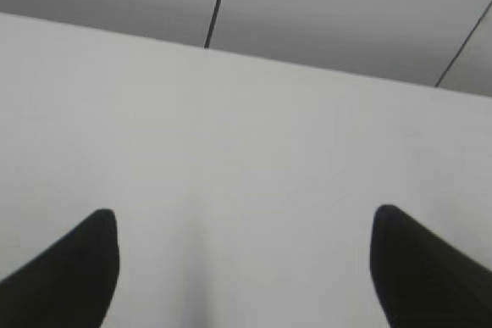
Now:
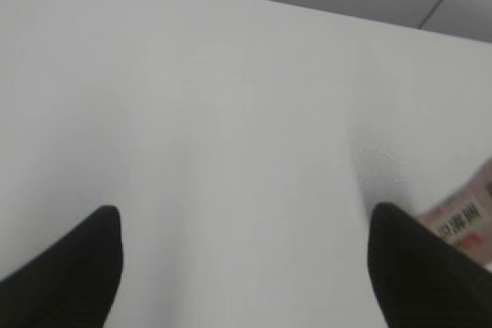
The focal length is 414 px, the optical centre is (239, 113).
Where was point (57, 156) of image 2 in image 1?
out of view
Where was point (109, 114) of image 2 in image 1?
out of view
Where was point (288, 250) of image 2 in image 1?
out of view
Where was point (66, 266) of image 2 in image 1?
on the gripper
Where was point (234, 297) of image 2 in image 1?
out of view
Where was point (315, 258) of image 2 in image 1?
out of view
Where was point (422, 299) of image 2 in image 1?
on the gripper
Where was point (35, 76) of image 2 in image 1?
out of view
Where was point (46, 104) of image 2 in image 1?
out of view
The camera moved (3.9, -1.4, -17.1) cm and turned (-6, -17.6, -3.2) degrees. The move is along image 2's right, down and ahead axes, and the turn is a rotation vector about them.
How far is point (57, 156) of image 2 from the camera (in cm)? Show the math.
Same point in image 1: out of view, so can't triangulate
Depth by eye ≈ 34.5 cm
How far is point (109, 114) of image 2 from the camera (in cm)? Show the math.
Same point in image 1: out of view, so can't triangulate
Depth by eye ≈ 38.4 cm
